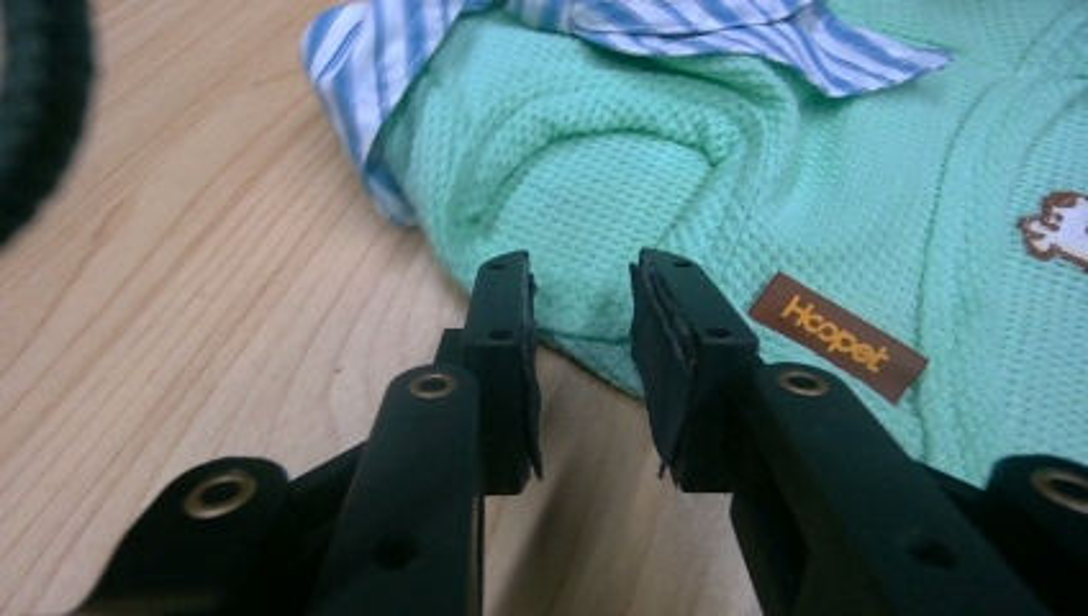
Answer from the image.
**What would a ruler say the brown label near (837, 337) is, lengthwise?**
Roughly 3.1 centimetres at its longest.

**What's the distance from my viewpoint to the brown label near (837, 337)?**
Maybe 10.5 centimetres.

